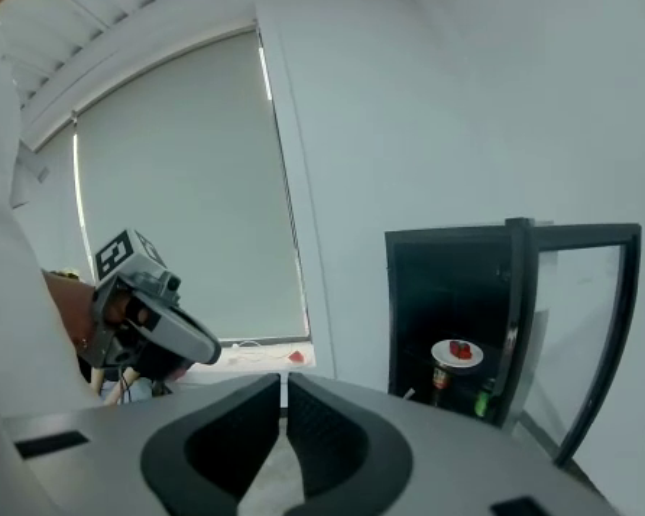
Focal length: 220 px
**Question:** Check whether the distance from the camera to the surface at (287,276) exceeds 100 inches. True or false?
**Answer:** False

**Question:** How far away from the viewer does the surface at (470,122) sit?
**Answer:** Approx. 94.3 centimetres

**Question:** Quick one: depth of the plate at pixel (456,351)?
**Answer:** Approx. 58.4 centimetres

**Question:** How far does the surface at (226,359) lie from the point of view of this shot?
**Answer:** Approx. 119.8 centimetres

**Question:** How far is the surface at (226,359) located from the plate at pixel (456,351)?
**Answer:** Approx. 122.8 centimetres

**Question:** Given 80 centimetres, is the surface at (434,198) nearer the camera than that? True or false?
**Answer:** False

